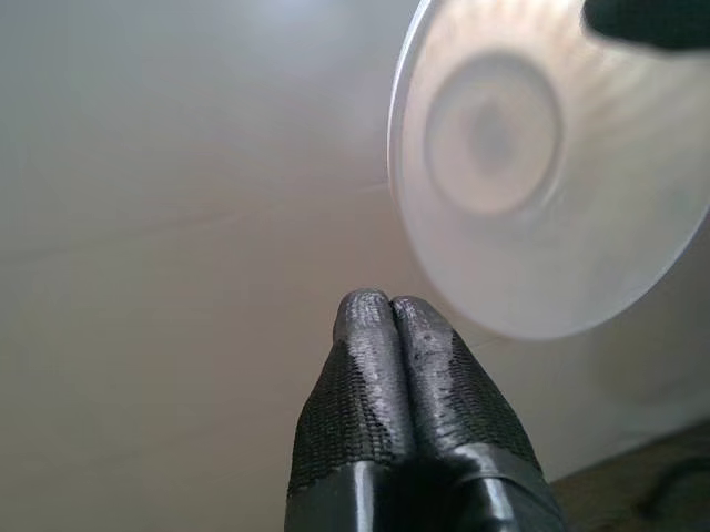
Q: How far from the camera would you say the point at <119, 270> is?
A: 34.7cm
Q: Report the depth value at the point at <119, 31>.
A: 26.5cm
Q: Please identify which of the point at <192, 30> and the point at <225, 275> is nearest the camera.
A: The point at <192, 30>
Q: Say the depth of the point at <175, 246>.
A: 35.4cm
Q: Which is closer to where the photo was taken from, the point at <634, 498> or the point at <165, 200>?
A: The point at <165, 200>
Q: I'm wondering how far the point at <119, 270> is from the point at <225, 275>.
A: 8.1cm
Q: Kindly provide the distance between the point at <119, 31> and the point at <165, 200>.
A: 11.2cm
